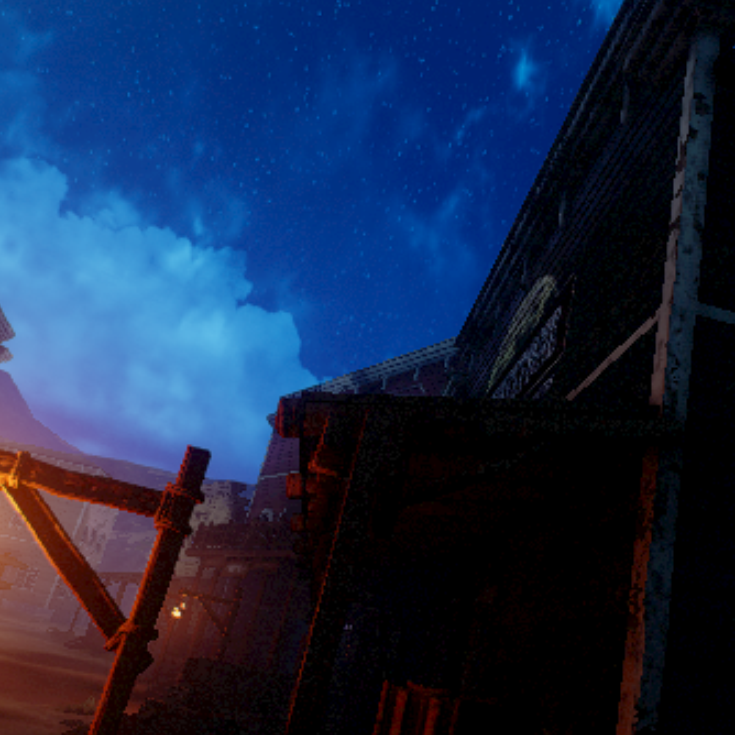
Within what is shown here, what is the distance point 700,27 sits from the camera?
566cm

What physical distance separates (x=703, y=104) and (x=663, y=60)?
1.00 metres

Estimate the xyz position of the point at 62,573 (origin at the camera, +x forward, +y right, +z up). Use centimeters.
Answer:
(429, -177, -124)

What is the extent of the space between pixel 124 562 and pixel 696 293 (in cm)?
7962

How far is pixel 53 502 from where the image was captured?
172 feet

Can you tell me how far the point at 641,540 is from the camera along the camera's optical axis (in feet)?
13.6

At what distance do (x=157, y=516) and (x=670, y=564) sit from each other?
3.12m

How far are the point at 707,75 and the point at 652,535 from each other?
3715 mm

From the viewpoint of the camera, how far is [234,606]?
1851 cm

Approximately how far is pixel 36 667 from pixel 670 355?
2375cm

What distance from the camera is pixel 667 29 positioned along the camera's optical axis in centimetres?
591

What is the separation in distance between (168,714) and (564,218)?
1126 cm

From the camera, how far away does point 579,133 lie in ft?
27.7

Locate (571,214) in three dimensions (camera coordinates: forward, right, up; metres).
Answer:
(8.67, 2.57, 1.87)

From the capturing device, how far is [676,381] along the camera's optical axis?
445 centimetres

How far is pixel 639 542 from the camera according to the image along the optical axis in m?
4.16

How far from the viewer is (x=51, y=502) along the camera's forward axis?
52547mm

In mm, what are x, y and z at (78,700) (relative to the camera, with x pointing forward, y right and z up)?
(17425, -6940, -8189)
